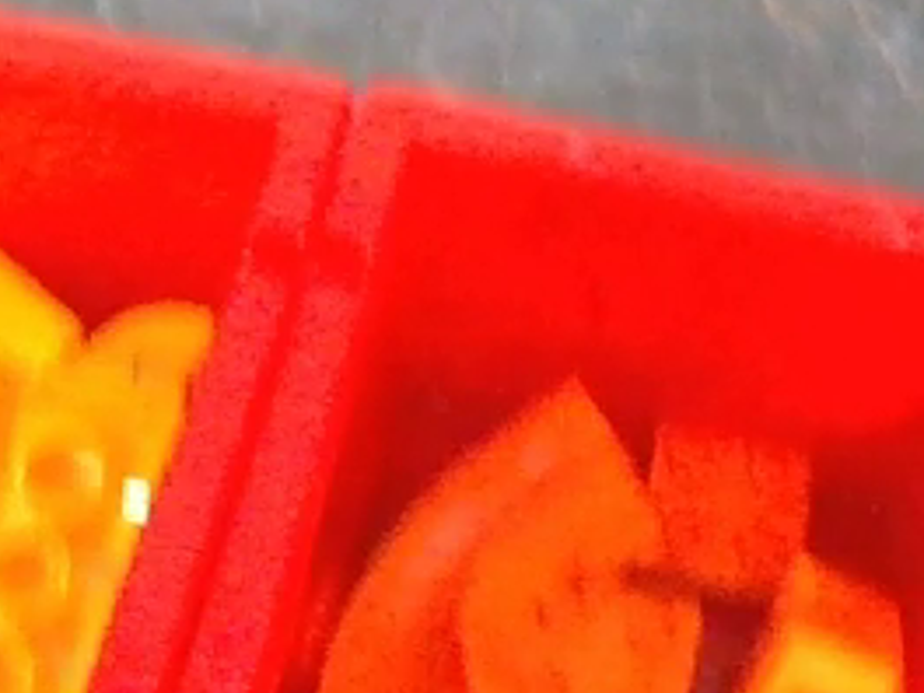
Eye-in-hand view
Q1. If the robot grabbed at the view's centre and missed the dark orange plastic brick @ (729,491), which way should the next attempt move, left or right?
A1. right

Q2. Should a planner that only sees the right half of the picture be able to grasp the dark orange plastic brick @ (729,491)?
A2. yes

